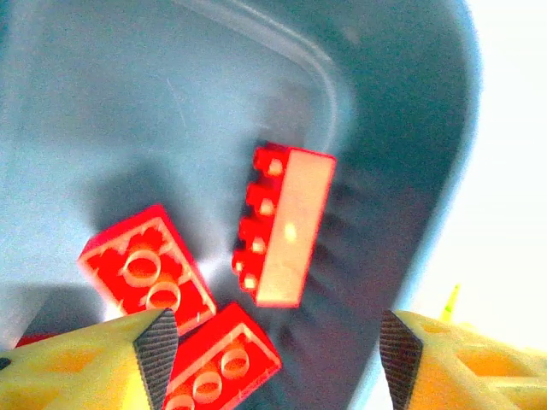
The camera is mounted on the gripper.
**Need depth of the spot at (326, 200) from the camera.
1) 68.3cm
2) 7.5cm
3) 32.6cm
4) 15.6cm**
4

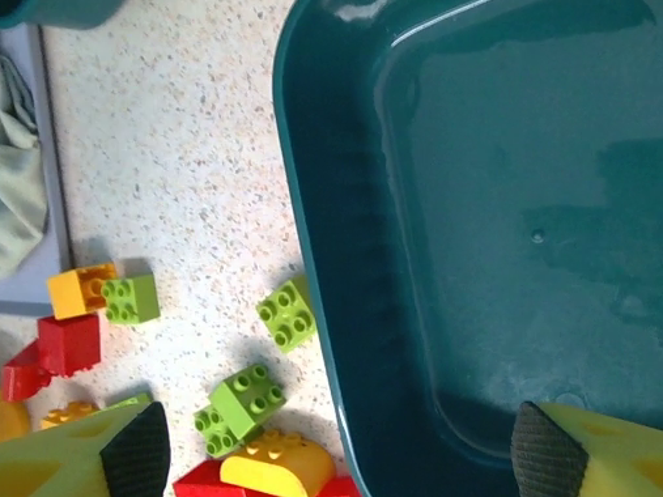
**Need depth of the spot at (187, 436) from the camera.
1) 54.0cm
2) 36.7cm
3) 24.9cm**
2

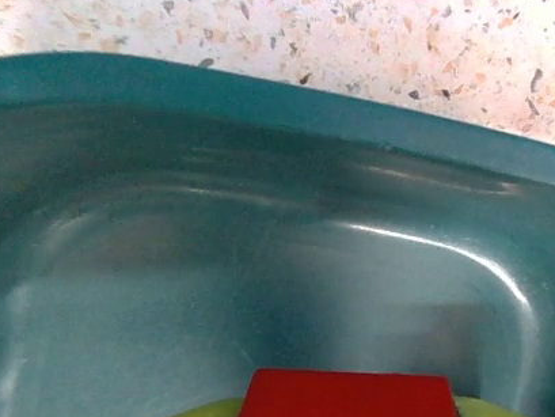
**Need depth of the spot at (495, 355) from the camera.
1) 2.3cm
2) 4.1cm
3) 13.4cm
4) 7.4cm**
3

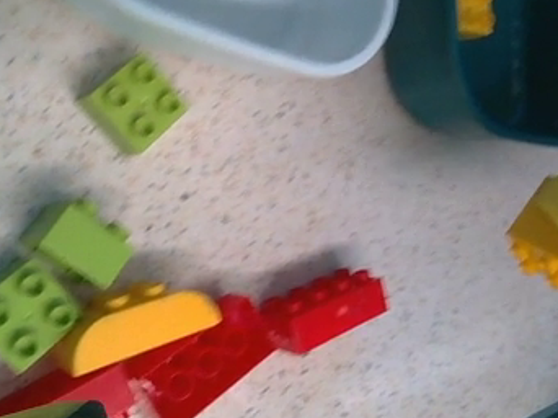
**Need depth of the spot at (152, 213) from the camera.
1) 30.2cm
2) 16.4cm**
1

